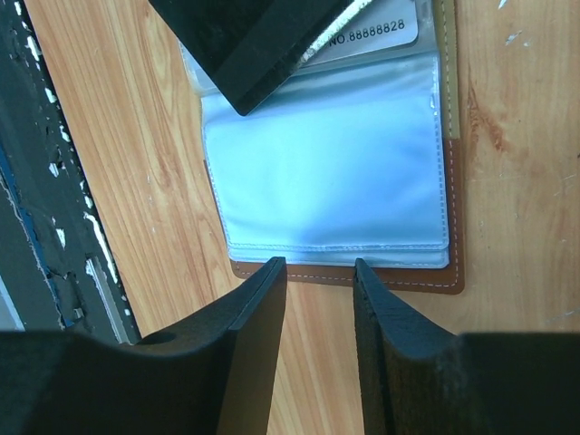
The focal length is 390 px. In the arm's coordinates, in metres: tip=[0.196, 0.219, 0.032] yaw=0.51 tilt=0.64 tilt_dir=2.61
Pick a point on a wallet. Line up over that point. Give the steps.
Wallet: pixel (333, 167)
Where the gripper would land: (323, 259)
Offset right in the picture ≈ 0.005 m
Offset up in the picture ≈ 0.038 m
Picture right, in the arm's axes = (cos(yaw), sin(yaw)) = (cos(0.51), sin(0.51)) = (0.873, 0.488)
Picture up, in the arm's axes = (-sin(yaw), cos(yaw)) = (-0.488, 0.873)
Move = offset right * picture right + offset up * picture up = 0.005 * (0.873, 0.488) + 0.038 * (-0.488, 0.873) = (-0.014, 0.036) m
New position = tip + move = (0.196, 0.219) + (-0.014, 0.036) = (0.182, 0.255) m
Length of the move = sqrt((-0.014)^2 + 0.036^2) = 0.039 m
Lined up to begin with (within 0.02 m)? 0.039 >= 0.02, so no
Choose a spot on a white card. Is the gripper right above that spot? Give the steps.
White card: pixel (381, 29)
Where the gripper would land: (323, 259)
Offset right in the picture ≈ 0.021 m
Offset up in the picture ≈ 0.082 m
Picture right, in the arm's axes = (cos(yaw), sin(yaw)) = (cos(0.51), sin(0.51)) = (0.873, 0.488)
Picture up, in the arm's axes = (-sin(yaw), cos(yaw)) = (-0.488, 0.873)
Move = offset right * picture right + offset up * picture up = 0.021 * (0.873, 0.488) + 0.082 * (-0.488, 0.873) = (-0.022, 0.082) m
New position = tip + move = (0.196, 0.219) + (-0.022, 0.082) = (0.174, 0.301) m
Length of the move = sqrt((-0.022)^2 + 0.082^2) = 0.085 m
Lined up (within 0.02 m)? 0.085 >= 0.02, so no
